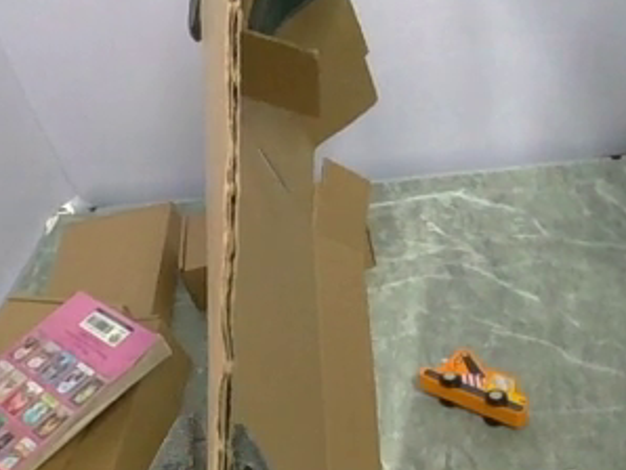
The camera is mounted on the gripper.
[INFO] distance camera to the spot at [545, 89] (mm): 867
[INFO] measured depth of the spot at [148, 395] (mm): 666
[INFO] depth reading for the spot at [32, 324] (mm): 704
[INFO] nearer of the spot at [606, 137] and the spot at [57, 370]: spot at [57, 370]
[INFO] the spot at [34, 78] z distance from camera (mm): 959
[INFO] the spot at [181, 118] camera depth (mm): 963
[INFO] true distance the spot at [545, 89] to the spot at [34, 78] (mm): 562
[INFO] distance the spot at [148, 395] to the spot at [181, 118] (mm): 399
